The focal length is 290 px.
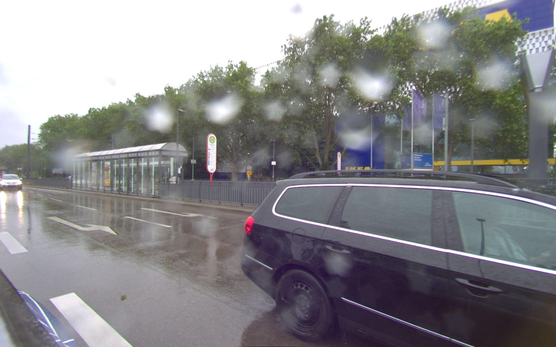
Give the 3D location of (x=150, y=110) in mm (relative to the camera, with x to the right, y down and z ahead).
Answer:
(-19535, -9537, 45785)

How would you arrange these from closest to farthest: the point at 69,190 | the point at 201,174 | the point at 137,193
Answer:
the point at 137,193, the point at 69,190, the point at 201,174

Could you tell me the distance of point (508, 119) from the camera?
29.4 m

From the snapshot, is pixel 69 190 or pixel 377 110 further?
pixel 377 110

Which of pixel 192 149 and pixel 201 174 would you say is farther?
pixel 201 174

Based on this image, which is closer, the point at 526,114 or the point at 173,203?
the point at 173,203

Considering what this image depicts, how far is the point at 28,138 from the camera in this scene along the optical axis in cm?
4316

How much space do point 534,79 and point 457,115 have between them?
1255 inches

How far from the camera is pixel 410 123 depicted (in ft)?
108

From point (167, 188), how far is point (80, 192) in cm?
1239

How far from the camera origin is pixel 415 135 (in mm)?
37153

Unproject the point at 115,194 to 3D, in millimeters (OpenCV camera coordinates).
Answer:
(-10875, 1498, 19893)

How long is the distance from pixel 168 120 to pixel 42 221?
108 feet

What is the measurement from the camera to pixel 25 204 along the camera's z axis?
14.4m

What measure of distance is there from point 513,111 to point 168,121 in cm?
3888

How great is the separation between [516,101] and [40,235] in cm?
3417

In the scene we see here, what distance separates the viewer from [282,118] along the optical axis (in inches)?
1284

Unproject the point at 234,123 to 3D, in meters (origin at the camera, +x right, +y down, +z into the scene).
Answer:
(-5.37, -6.58, 39.82)

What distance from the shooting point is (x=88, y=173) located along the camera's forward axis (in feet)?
78.0

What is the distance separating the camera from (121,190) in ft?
68.0

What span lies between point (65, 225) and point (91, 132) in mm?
64666

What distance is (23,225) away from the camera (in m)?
8.51

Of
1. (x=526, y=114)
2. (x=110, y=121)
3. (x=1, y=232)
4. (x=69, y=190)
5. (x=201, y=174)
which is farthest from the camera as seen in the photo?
(x=201, y=174)
